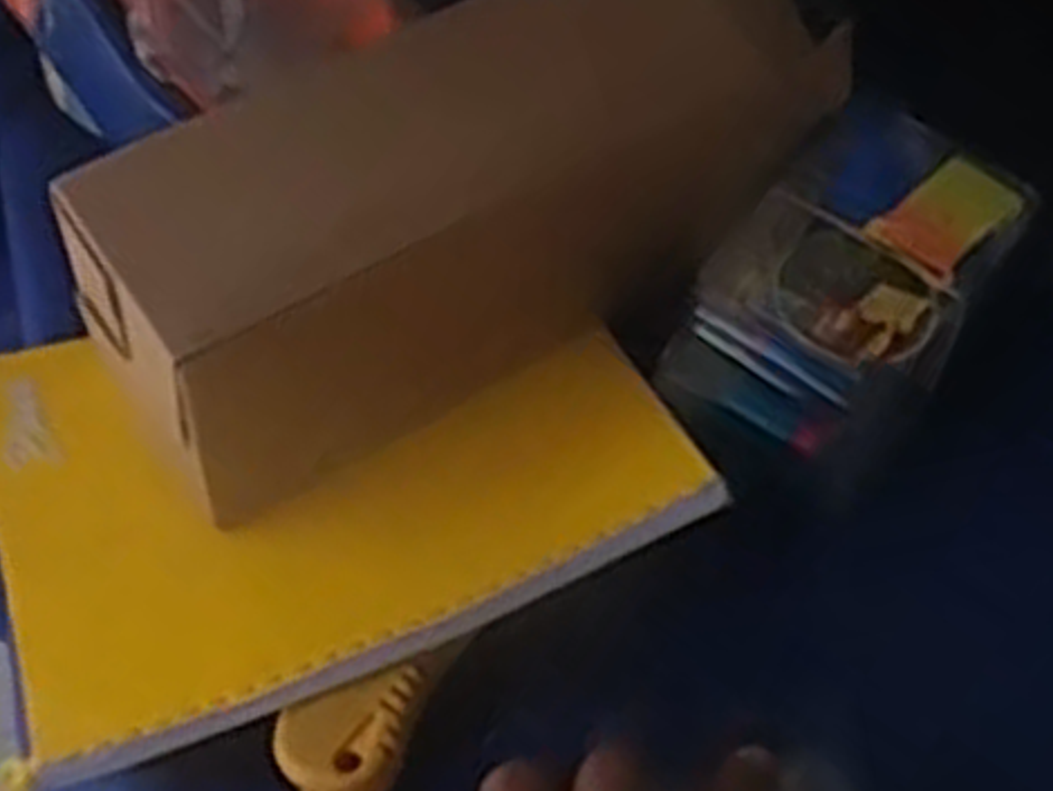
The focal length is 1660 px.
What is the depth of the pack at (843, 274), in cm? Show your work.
Opposite edges: (930, 130), (759, 431)
Physical size ≈ 10.8 cm
Size in pixels = √((930 - 759)² + (431 - 130)²) = 346 px
Distance = focal length × physical size / size in pixels = 1660 × 10.8 / 346 = 51.8 cm
